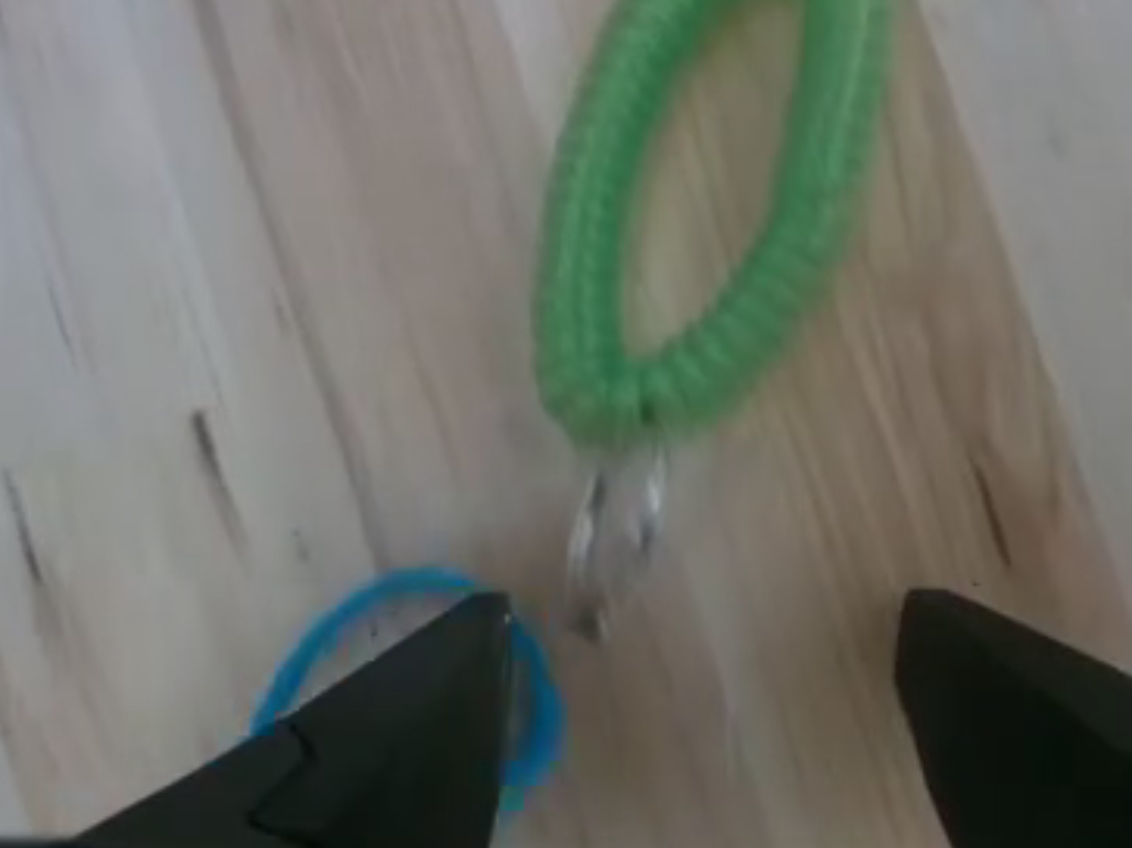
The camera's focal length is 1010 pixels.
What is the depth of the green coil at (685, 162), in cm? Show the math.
Actual size ≈ 2.8 cm
Opposite edges: (563, 133), (854, 204)
Size in pixels = √((854 − 563)² + (204 − 133)²) = 300 px
Depth = focal length × actual size / size in pixels = 1010 × 2.8 / 300 = 9.4 cm
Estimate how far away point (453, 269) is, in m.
0.099
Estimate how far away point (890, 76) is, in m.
0.093
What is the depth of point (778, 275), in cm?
9.4
